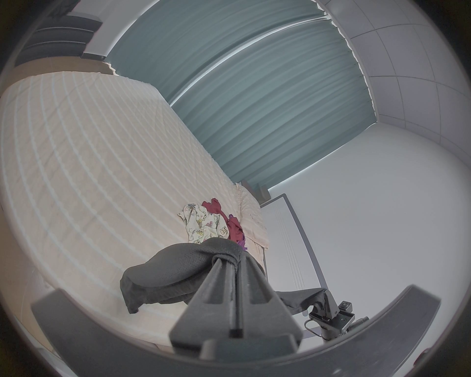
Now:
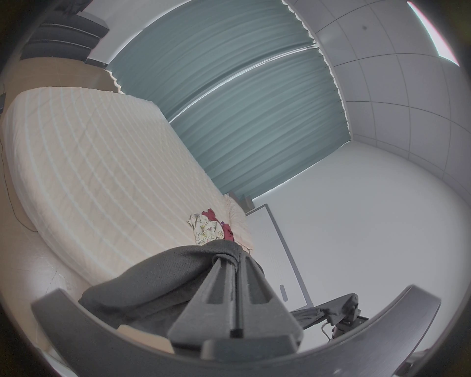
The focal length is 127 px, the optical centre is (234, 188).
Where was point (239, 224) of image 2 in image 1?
[252, 217]
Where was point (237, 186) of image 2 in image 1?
[251, 174]
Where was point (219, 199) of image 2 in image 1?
[228, 187]
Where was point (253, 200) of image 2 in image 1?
[269, 190]
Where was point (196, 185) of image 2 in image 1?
[197, 170]
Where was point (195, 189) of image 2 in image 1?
[196, 175]
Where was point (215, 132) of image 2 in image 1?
[222, 111]
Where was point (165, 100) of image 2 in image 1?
[166, 82]
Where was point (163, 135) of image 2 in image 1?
[159, 114]
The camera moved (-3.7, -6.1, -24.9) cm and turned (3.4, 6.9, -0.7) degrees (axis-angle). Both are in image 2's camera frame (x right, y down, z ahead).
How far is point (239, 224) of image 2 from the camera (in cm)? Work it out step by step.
Same point in image 1: (252, 217)
Lens distortion: small
With the camera's turn undone = (252, 217) rotated by (-3.4, -6.9, 0.7) degrees = (236, 225)
Parallax in x = 236 - 239 = -3 px, too small to triangulate
Depth by eye ~ 143.0 cm
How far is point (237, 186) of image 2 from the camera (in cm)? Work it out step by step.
Same point in image 1: (251, 174)
Lens distortion: small
With the camera's turn undone = (251, 174) rotated by (-3.4, -6.9, 0.7) degrees = (236, 182)
Parallax in y = 182 - 186 = -4 px, too small to triangulate
Depth by eye ~ 211.7 cm
